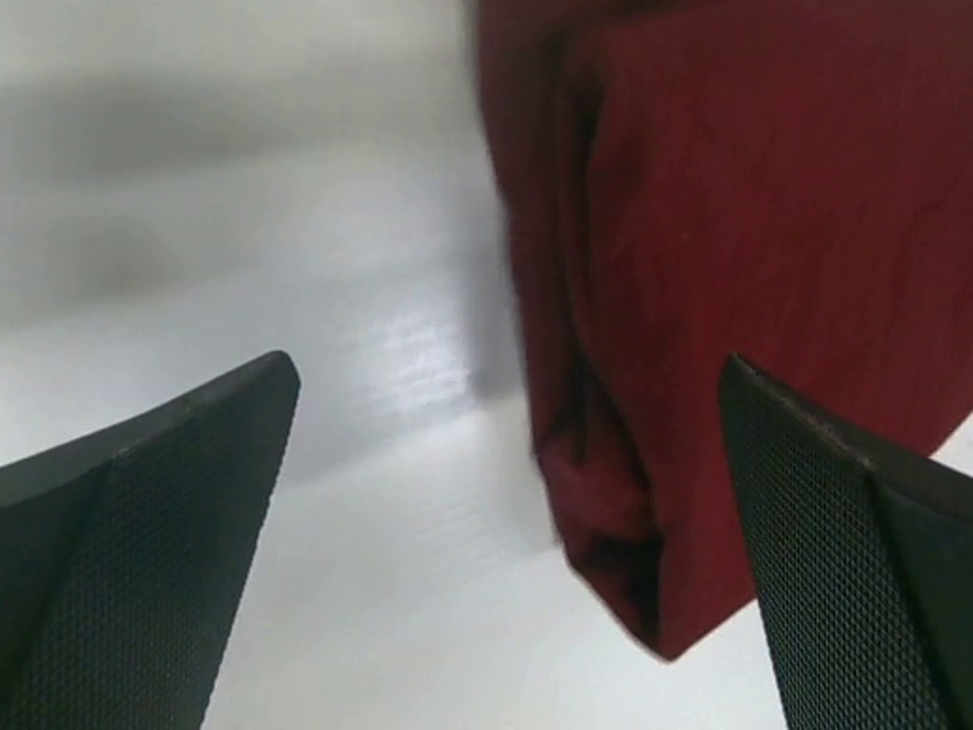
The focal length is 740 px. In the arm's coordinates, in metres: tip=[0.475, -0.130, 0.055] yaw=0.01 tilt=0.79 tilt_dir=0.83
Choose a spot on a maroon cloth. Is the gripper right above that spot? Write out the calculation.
Maroon cloth: at (802, 153)
Going straight down, the gripper lands at: (404, 300)
Gap right in the picture ≈ 0.113 m
Gap up in the picture ≈ 0.031 m
Picture right, in the arm's axes = (cos(yaw), sin(yaw)) = (cos(0.01), sin(0.01)) = (1.000, 0.010)
Picture up, in the arm's axes = (-sin(yaw), cos(yaw)) = (-0.010, 1.000)
Move = gap right * picture right + gap up * picture up = 0.113 * (1.000, 0.010) + 0.031 * (-0.010, 1.000) = (0.113, 0.032) m
Target = tip + move = (0.475, -0.130) + (0.113, 0.032) = (0.588, -0.098) m
Distance to move = sqrt(0.113^2 + 0.032^2) = 0.117 m
Lined up (within 0.02 m)? 0.117 >= 0.02, so no
